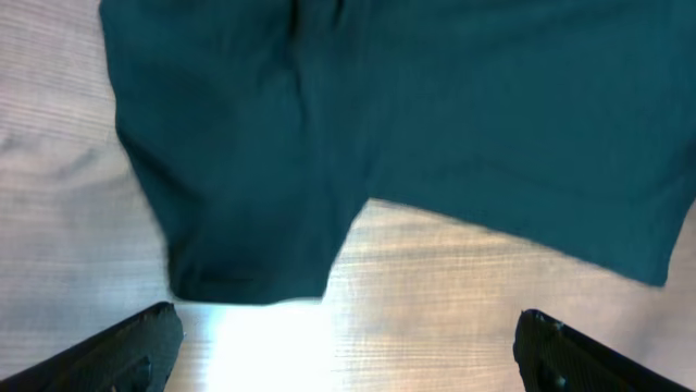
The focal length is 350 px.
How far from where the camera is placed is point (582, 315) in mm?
383

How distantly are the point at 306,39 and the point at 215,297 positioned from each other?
0.191 m

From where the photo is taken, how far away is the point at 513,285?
13.47 inches

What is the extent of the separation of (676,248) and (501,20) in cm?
35.9

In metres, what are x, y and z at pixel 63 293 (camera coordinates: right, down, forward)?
(-0.181, 0.061, 0.221)

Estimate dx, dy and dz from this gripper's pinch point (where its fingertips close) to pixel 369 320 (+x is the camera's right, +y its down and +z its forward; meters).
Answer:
(0.017, 0.070, 0.202)

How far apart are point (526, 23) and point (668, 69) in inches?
7.24

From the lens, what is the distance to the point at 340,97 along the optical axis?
0.253m

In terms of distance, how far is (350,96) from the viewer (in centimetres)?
25.5

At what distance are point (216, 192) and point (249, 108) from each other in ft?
0.198

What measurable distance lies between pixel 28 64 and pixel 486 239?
346mm

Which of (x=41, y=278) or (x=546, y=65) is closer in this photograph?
(x=41, y=278)

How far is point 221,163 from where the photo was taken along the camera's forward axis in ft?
0.771

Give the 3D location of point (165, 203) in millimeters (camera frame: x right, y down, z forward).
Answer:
(-120, 4, 230)

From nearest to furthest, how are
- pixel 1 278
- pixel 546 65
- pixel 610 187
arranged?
1. pixel 1 278
2. pixel 546 65
3. pixel 610 187

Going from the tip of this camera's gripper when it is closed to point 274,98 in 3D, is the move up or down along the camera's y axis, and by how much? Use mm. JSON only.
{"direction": "up", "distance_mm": 100}

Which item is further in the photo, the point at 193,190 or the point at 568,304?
the point at 568,304

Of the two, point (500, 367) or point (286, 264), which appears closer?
point (286, 264)

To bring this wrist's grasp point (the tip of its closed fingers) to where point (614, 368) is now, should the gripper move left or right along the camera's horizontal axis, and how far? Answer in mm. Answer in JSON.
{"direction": "right", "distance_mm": 48}

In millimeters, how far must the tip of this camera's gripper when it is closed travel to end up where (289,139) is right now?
173

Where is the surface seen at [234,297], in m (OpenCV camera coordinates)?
(-0.084, 0.073, 0.257)

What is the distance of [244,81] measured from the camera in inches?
9.08

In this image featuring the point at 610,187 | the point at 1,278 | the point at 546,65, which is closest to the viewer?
the point at 1,278

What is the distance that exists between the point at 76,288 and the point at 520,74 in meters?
0.366

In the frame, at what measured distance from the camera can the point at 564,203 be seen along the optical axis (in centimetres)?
34.2

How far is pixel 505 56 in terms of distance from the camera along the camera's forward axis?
0.290 m

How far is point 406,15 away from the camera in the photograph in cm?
25.7
